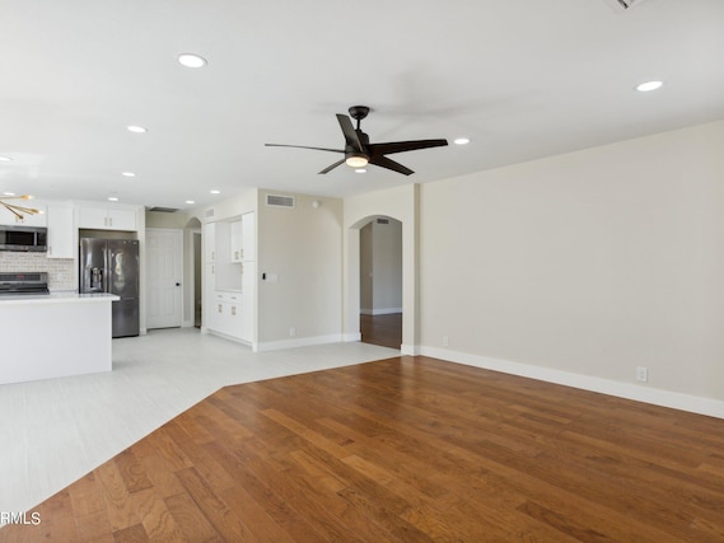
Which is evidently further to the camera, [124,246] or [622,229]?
[124,246]

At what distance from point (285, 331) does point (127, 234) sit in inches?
162

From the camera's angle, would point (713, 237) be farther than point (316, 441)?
Yes

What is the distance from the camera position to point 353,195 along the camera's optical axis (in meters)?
7.14

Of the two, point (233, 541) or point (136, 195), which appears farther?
point (136, 195)

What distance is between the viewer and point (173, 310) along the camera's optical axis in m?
8.99

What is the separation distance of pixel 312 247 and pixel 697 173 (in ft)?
16.7

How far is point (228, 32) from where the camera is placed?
222 cm

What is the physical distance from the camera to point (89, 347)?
16.7 ft

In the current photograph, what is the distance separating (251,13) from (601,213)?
384 cm

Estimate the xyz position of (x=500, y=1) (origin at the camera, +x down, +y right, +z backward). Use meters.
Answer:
(-1.28, 0.65, -2.01)

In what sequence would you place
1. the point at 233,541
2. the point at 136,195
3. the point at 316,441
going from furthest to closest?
the point at 136,195 > the point at 316,441 > the point at 233,541

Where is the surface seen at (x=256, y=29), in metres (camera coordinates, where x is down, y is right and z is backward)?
(-1.26, -0.55, -2.20)

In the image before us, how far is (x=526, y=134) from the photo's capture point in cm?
393

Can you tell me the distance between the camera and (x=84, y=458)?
9.27 ft

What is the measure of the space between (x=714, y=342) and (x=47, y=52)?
210 inches

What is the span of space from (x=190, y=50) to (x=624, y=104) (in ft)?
10.1

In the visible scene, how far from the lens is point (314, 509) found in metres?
2.24

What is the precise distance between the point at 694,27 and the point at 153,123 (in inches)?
149

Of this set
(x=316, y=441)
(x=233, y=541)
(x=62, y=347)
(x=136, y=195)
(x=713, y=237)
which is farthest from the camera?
(x=136, y=195)

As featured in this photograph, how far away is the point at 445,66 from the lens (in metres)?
2.63

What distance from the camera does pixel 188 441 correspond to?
3.10m

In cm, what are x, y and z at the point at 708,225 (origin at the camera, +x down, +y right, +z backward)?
(-40, 300, -370)
